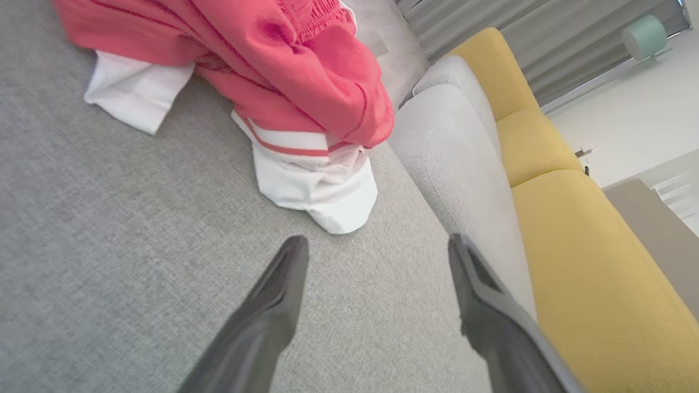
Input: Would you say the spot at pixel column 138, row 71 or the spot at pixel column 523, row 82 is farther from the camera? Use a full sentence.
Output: As for the spot at pixel column 138, row 71 and the spot at pixel column 523, row 82, the farther away is the spot at pixel column 523, row 82.
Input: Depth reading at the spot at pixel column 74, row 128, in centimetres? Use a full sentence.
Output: In camera coordinates, the spot at pixel column 74, row 128 has a depth of 14.4 cm.
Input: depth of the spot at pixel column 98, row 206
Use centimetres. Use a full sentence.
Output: The spot at pixel column 98, row 206 has a depth from the camera of 13.7 cm.
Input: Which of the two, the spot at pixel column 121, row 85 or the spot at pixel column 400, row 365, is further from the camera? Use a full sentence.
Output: From the camera's viewpoint, the farther of the spot at pixel column 121, row 85 and the spot at pixel column 400, row 365 is the spot at pixel column 400, row 365.
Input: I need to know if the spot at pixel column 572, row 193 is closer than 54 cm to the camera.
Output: No.
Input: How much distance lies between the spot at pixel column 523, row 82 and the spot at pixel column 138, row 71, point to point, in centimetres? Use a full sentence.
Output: The actual distance between the spot at pixel column 523, row 82 and the spot at pixel column 138, row 71 is close to 301.8 cm.
